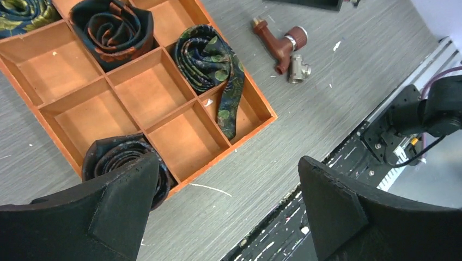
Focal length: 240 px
Question: Which side of the silvery tee fitting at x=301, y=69 do I nudge, left or right, so it ends up farther from the middle of the image?
Answer: left

Question: After a vertical flip of this frame, where would the silvery tee fitting appear: right or left?
Answer: right

